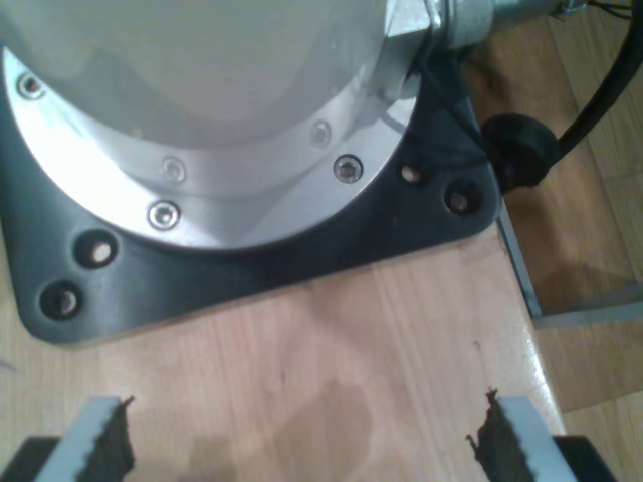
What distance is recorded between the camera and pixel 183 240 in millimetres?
169

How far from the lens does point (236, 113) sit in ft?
0.313

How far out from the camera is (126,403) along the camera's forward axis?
180 mm

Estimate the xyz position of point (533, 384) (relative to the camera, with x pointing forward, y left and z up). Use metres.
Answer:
(0.188, -0.064, -0.042)

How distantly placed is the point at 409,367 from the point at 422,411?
0.013m

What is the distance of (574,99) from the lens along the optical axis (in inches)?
39.14

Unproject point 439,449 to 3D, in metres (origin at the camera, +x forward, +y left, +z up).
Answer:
(0.183, -0.035, -0.061)

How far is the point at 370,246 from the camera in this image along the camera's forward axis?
18.6 centimetres

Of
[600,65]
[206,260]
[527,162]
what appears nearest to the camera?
[206,260]

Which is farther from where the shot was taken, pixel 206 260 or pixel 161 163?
pixel 206 260

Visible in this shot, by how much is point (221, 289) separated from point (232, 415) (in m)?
0.037

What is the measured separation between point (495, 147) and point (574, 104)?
894 mm

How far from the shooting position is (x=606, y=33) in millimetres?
1015

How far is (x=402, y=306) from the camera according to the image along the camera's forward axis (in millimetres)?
189

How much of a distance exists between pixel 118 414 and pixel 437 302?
0.103m

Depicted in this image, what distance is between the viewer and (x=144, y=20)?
0.068 metres

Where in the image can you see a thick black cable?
[592,100]

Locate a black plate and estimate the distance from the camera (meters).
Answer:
(252, 272), 0.170 meters
